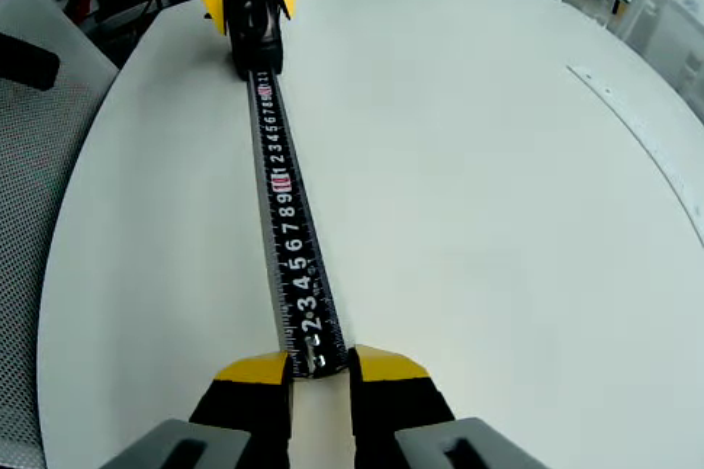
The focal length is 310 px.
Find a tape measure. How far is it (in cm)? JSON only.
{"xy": [312, 340], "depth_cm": 11.6}
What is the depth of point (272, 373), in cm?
8.5
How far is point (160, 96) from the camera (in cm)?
25.8
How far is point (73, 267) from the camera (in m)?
0.156
